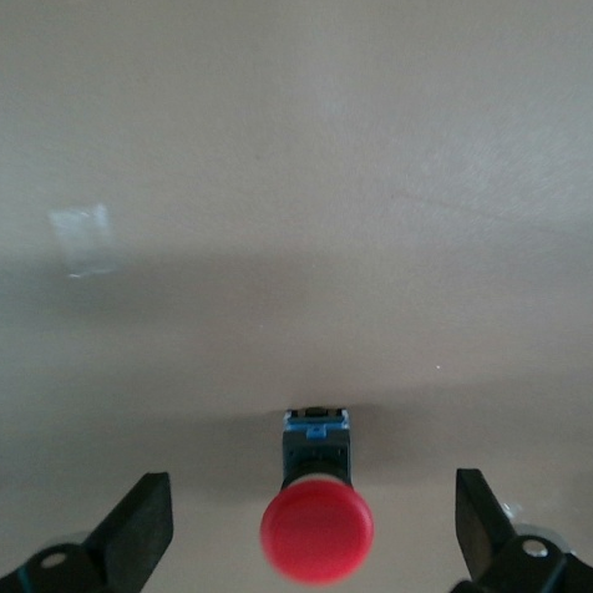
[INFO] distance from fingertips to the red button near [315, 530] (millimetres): 15
